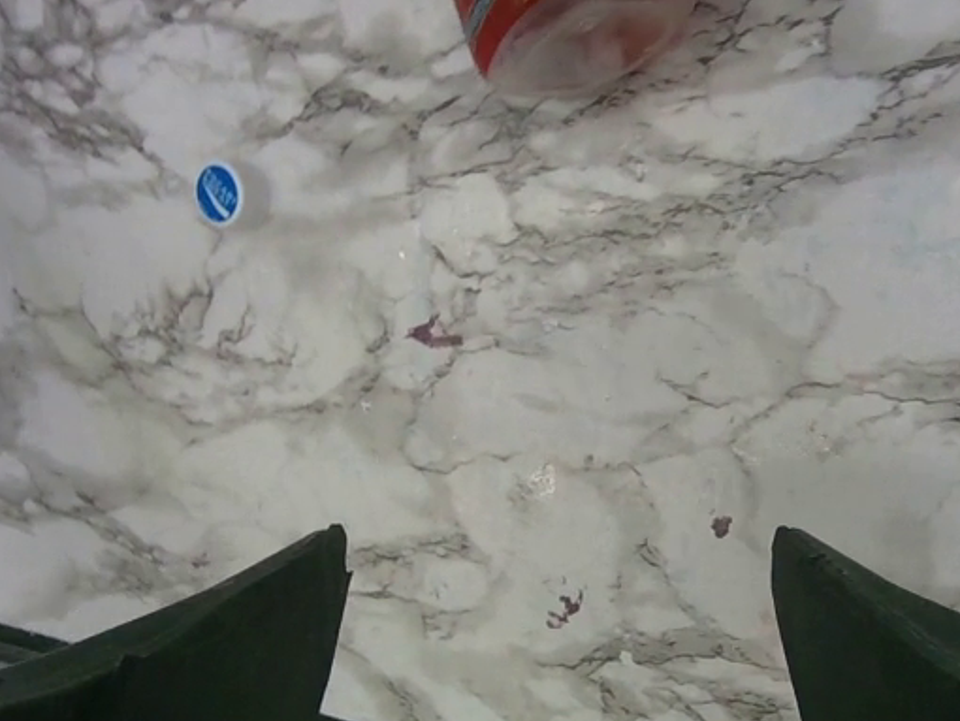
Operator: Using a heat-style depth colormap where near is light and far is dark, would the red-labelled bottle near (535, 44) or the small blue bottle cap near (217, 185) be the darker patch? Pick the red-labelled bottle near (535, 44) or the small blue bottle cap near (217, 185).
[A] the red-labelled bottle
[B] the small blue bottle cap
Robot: B
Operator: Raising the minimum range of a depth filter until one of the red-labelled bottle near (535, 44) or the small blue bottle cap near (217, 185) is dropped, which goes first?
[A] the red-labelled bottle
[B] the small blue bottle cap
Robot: A
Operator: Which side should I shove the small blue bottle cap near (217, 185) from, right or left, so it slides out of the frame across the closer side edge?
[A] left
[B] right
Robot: B
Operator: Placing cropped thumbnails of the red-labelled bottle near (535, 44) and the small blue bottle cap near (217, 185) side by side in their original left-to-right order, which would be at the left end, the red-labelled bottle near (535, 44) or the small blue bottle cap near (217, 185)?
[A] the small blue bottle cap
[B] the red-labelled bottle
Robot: A
